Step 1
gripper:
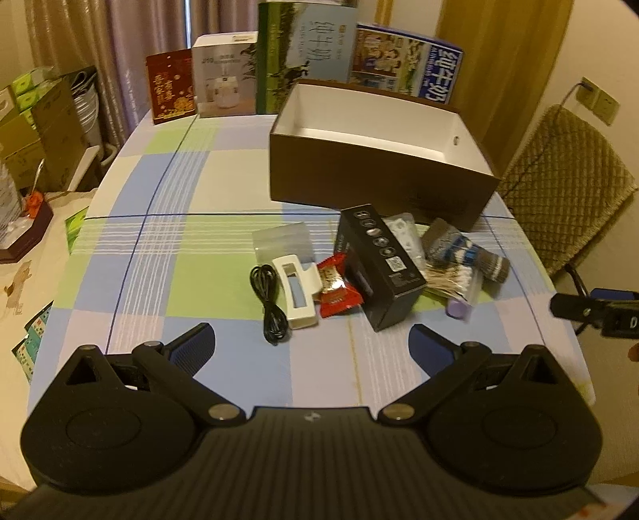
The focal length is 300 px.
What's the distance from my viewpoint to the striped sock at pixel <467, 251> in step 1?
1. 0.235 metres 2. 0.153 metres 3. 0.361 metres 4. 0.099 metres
3
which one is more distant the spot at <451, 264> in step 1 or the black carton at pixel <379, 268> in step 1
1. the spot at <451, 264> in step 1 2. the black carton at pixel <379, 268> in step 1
1
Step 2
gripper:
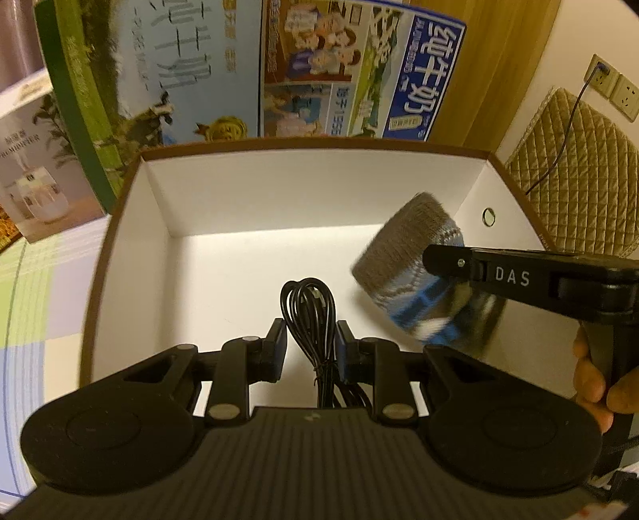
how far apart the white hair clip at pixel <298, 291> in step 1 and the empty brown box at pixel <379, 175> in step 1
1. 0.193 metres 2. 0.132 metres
1
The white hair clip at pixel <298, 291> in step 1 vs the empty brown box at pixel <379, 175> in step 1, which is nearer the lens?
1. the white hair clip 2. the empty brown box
1
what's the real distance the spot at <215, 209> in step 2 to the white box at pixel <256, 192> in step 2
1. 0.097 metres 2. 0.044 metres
2
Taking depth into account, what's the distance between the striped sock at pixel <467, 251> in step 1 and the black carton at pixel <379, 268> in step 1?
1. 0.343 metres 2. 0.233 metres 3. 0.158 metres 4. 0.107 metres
3
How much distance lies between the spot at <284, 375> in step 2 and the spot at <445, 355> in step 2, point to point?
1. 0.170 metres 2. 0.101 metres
1
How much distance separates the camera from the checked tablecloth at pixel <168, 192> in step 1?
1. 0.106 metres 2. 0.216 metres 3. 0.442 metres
3
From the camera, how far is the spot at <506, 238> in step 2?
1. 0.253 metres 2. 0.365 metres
1
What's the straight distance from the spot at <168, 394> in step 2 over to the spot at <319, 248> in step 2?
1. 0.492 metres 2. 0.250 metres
2
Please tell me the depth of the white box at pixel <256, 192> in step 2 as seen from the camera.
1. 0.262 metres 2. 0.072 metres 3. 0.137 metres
1
